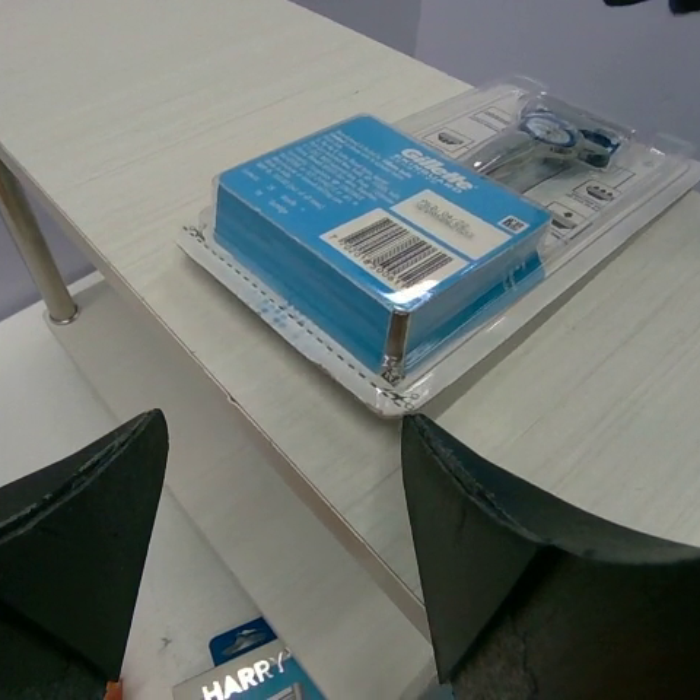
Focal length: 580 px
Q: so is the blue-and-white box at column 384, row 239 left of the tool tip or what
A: No.
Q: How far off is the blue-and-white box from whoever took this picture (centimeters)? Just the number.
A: 16.5
